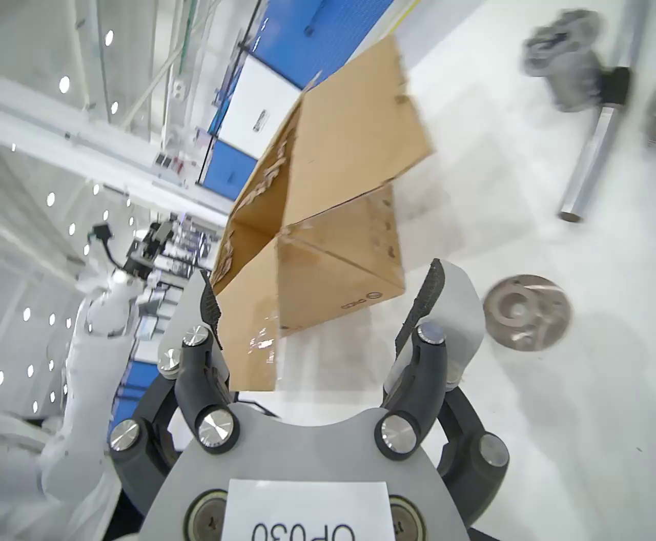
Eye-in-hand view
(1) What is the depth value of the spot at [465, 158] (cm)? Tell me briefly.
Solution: From the lens, the spot at [465, 158] is about 26.0 cm away.
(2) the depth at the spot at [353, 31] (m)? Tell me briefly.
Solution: The spot at [353, 31] lies at roughly 2.270 m from the camera.
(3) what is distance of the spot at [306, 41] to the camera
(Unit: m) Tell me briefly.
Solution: From where the picture was taken, the spot at [306, 41] is about 2.432 m away.
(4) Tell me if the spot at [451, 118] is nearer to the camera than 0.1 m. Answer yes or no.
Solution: No.
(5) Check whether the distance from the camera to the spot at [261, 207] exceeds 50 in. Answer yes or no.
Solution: No.
